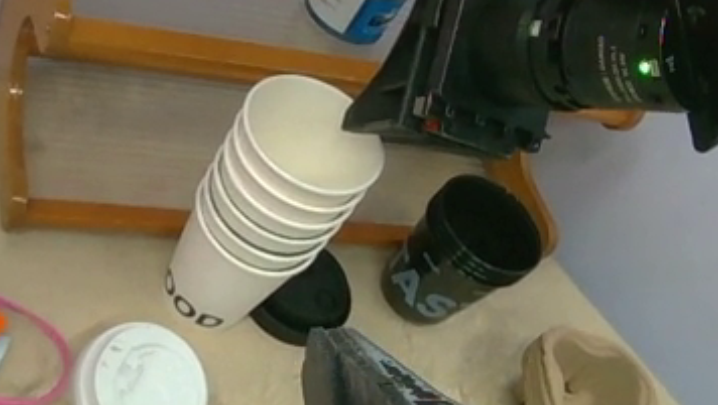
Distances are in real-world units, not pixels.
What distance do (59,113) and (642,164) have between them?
516 mm

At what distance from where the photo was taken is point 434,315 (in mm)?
705

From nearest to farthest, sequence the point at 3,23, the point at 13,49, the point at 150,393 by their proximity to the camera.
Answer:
the point at 150,393
the point at 13,49
the point at 3,23

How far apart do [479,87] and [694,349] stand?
524mm

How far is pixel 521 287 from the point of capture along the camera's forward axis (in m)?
0.823

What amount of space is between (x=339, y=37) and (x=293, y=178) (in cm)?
18.5

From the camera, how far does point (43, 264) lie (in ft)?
1.899

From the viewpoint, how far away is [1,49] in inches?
24.44

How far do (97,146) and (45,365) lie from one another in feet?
0.644

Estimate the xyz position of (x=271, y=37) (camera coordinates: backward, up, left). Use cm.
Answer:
(-60.6, 11.5, 6.3)

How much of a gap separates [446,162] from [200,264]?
36.9 cm

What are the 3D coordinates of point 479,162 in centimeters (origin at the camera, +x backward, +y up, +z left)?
(-89.4, 4.0, -11.2)

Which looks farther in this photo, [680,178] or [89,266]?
[680,178]

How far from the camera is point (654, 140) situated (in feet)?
2.706

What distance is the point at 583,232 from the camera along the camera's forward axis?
0.896 meters

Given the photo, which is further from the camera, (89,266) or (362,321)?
(362,321)

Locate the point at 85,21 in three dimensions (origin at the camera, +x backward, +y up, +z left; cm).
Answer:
(-51.3, 11.2, 16.8)

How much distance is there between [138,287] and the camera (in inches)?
24.03

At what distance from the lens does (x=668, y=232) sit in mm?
844

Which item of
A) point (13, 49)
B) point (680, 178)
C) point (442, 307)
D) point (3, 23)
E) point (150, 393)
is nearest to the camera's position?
point (150, 393)

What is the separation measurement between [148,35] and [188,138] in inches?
7.60

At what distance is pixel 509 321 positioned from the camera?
78.7cm

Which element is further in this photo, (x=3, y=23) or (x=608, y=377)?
(x=608, y=377)
